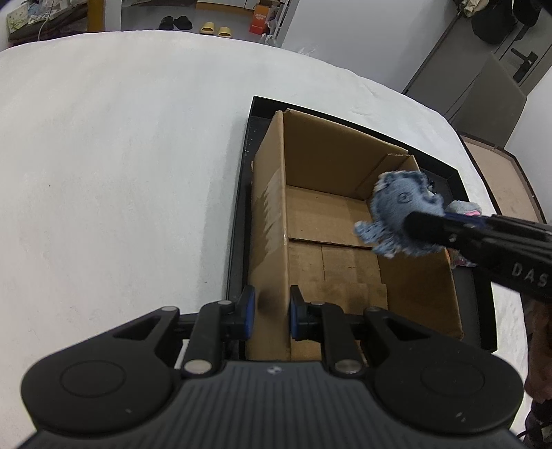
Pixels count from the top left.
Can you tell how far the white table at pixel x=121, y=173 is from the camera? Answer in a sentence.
The camera sees the white table at pixel x=121, y=173 at a depth of 249mm.
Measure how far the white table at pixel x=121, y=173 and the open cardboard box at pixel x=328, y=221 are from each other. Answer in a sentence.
The straight-line distance between the white table at pixel x=121, y=173 and the open cardboard box at pixel x=328, y=221 is 235mm.
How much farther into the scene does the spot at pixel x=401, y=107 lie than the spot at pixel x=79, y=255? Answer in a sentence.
The depth offset of the spot at pixel x=401, y=107 relative to the spot at pixel x=79, y=255 is 369mm.
